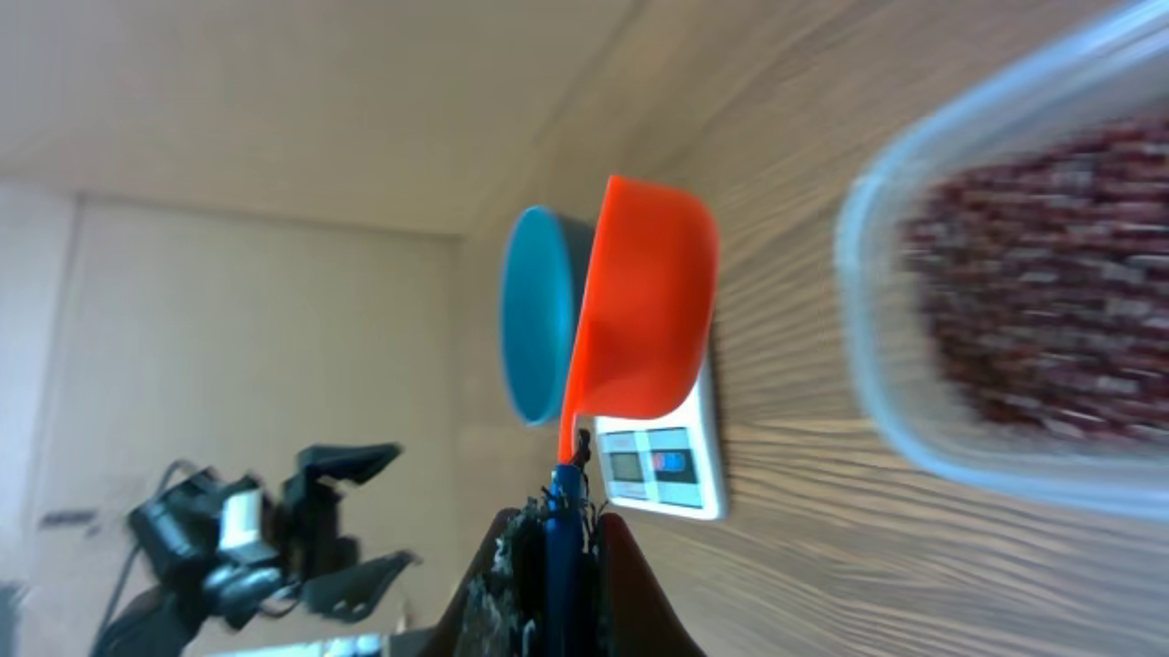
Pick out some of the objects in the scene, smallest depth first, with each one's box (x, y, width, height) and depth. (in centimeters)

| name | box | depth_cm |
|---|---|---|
| clear plastic container | [835, 0, 334, 520] | 14.9 |
| dark red beans | [904, 117, 265, 330] | 18.3 |
| white digital kitchen scale | [595, 356, 130, 164] | 42.3 |
| blue bowl | [500, 206, 94, 219] | 51.1 |

